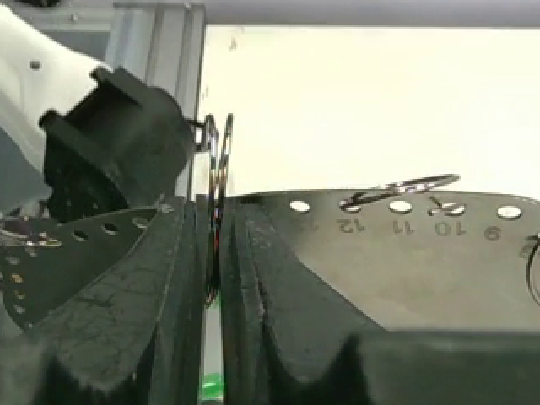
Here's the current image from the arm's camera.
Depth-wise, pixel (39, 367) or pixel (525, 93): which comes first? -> Pixel (39, 367)
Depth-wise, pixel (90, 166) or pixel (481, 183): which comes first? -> Pixel (90, 166)
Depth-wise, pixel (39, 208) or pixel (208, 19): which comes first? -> Pixel (39, 208)
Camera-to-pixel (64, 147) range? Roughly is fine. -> 413 mm
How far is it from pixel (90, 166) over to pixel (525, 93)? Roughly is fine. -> 415 mm
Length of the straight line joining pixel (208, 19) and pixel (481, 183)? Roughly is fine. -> 314 mm
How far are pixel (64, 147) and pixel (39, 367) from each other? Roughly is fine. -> 391 mm
